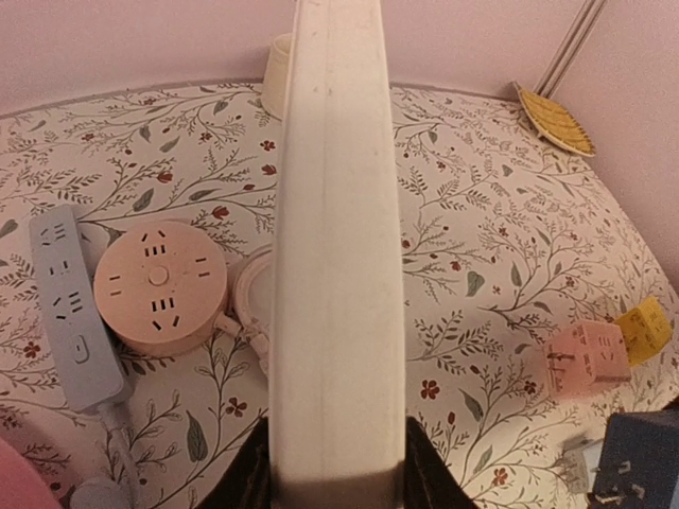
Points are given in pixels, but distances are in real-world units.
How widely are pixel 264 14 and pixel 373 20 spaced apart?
0.40 m

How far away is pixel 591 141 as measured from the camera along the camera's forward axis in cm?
60.9

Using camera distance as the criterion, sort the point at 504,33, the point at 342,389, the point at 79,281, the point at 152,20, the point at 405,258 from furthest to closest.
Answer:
1. the point at 504,33
2. the point at 152,20
3. the point at 405,258
4. the point at 79,281
5. the point at 342,389

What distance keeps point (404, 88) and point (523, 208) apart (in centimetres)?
26.9

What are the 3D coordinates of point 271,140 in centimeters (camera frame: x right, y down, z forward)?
(-7.3, -12.2, 38.7)

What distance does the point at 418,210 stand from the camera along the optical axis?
1.227ft

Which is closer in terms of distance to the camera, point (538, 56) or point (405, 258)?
point (405, 258)

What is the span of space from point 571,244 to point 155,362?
48.6cm

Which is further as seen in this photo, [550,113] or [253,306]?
[550,113]

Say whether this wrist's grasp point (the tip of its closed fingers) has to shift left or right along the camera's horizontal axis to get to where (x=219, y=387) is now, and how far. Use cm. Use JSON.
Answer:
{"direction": "left", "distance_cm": 8.1}

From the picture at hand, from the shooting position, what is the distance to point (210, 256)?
25.4 cm

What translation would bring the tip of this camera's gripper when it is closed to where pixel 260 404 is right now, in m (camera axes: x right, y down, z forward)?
(-0.052, 0.054, 0.135)

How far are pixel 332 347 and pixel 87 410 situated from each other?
20.4 cm

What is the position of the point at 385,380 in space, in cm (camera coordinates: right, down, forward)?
(1.0, 2.7, 7.2)

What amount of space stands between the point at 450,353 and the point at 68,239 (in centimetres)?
32.5

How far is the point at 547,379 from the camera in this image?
288mm

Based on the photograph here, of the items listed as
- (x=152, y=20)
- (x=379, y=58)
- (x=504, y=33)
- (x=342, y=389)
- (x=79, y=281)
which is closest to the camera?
(x=342, y=389)

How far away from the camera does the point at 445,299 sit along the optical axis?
315mm

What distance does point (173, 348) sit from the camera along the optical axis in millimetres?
221

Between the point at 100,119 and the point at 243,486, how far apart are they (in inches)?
17.45

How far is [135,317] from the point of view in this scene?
8.38 inches

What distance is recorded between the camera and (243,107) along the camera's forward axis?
1.356 ft

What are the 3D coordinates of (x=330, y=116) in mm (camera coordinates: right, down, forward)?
(-2, -36, 92)

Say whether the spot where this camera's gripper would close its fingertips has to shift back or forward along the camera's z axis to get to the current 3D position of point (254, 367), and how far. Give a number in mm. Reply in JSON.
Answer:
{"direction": "forward", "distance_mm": 149}

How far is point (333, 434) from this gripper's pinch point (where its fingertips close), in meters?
0.03

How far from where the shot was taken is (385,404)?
0.231 feet

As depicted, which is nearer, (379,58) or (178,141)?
(379,58)
